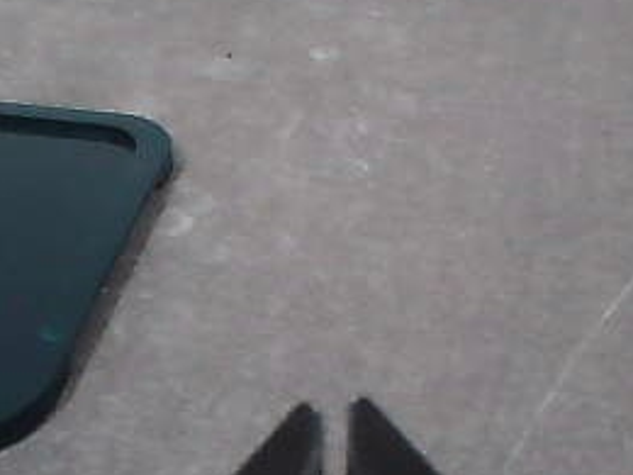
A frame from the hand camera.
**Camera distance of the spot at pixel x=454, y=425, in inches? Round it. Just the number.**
11

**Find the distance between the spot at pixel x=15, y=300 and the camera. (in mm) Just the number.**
320

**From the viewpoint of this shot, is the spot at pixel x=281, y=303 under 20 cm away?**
No

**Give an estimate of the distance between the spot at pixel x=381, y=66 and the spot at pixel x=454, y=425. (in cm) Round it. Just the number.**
21

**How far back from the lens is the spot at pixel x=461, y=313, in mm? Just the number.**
330

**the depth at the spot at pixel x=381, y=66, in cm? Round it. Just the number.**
46

